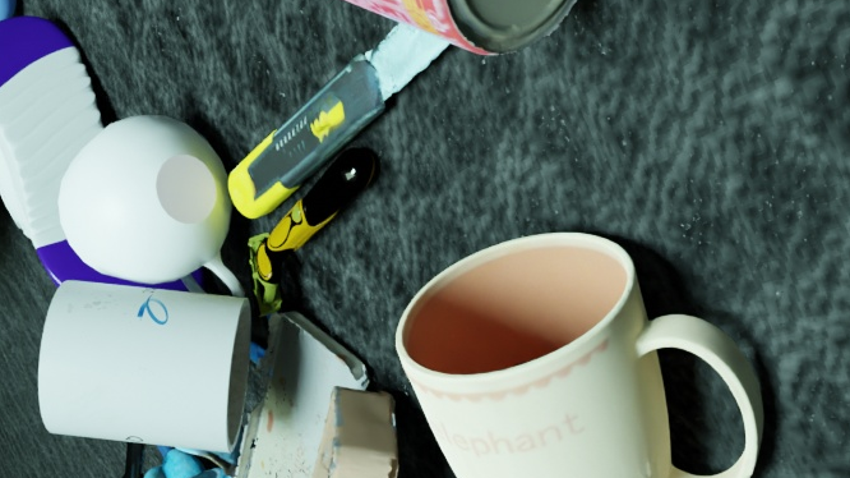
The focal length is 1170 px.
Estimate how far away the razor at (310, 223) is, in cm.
57.1
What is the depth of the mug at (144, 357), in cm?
64.4
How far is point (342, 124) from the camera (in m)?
0.50
